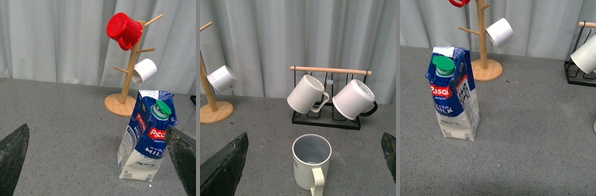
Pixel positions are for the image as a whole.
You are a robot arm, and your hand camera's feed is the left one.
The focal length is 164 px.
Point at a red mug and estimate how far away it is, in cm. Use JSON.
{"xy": [123, 29], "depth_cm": 40.0}
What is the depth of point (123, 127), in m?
0.515
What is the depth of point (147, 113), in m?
0.278
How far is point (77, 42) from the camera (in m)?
0.631
